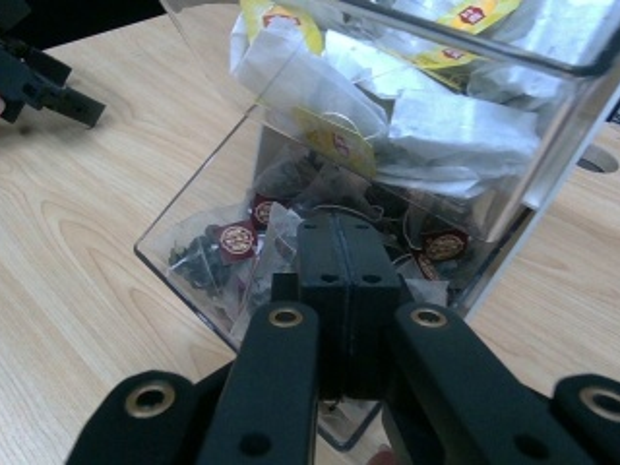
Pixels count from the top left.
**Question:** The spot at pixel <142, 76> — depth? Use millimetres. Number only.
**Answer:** 465

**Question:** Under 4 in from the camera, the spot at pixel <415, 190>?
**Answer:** no

